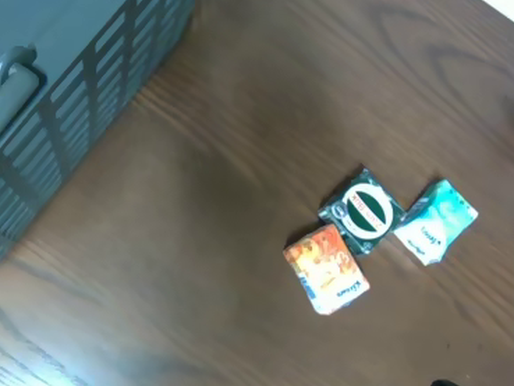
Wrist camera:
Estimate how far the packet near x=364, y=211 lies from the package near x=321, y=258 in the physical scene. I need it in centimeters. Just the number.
7.1
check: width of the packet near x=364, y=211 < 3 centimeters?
No.
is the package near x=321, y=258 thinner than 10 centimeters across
Yes.
